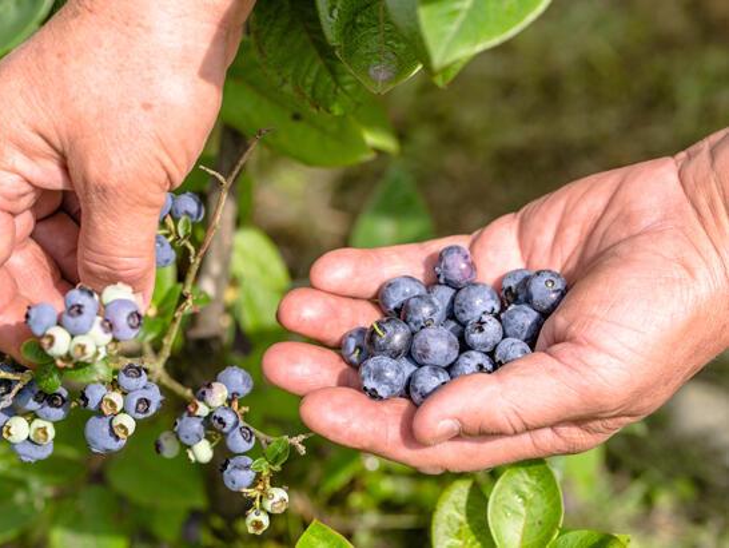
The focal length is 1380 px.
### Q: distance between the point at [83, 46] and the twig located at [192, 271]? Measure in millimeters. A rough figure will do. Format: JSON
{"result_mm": 111}

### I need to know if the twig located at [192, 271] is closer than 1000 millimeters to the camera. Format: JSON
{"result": true}

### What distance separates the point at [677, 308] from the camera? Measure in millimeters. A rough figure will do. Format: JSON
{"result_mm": 592}

